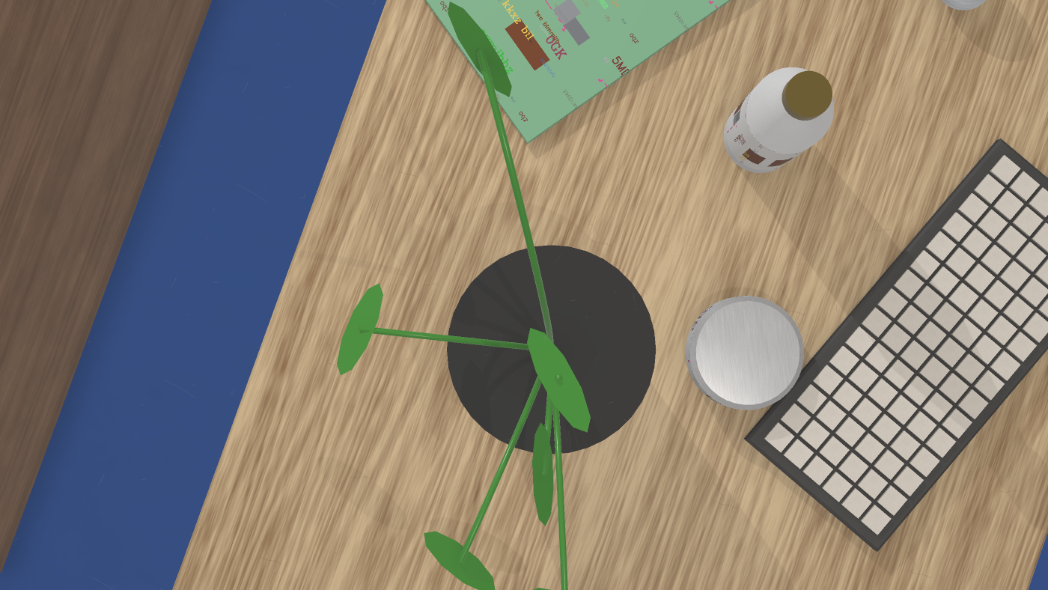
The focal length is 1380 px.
In camera coordinates, the bottle at x=779, y=119 has a depth of 91.3 cm.
From where the picture was taken, the keyboard at x=921, y=354 is about 104.2 cm away.
From the camera's viewpoint, the closer of the can at x=745, y=353 and the spot at x=5, y=170 is the can at x=745, y=353.
The range from the camera to the spot at x=536, y=116 is 105.5 cm.
The direct distance between the spot at x=748, y=363 and the spot at x=1023, y=577 works out to 27.2 cm.
